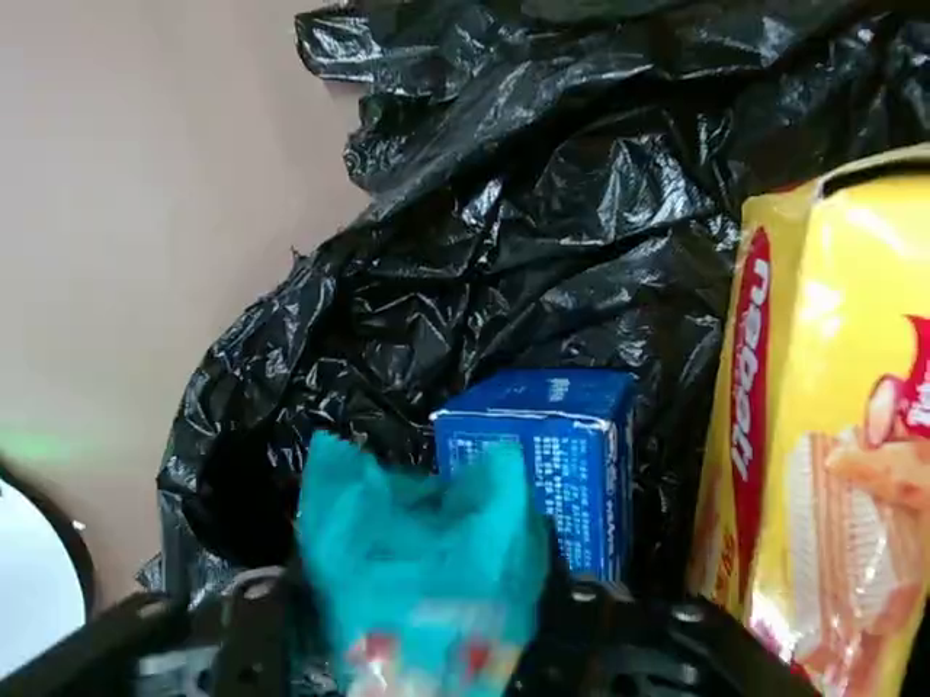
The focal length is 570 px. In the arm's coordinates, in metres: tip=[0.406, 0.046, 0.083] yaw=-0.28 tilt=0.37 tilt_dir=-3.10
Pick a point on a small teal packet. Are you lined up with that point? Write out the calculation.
Small teal packet: at (414, 561)
Going straight down, the gripper lands at: (437, 539)
Error right in the picture: about 0.012 m, after correcting for the viewing angle (in raw pixels, the point is left of the landing spot)
Error up in the picture: about 0.018 m, after correcting for the viewing angle (in raw pixels, the point is below the landing spot)
Picture right, in the arm's axes = (cos(yaw), sin(yaw)) = (cos(-0.28), sin(-0.28)) = (0.961, -0.276)
Picture up, in the arm's axes = (-sin(yaw), cos(yaw)) = (0.276, 0.961)
Move = error right * picture right + error up * picture up = 0.012 * (0.961, -0.276) + 0.018 * (0.276, 0.961) = (0.017, 0.014) m
New position = tip + move = (0.406, 0.046) + (0.017, 0.014) = (0.423, 0.060) m
Length of the move = sqrt(0.017^2 + 0.014^2) = 0.022 m
Lined up (within 0.02 m)? 0.022 >= 0.02, so no
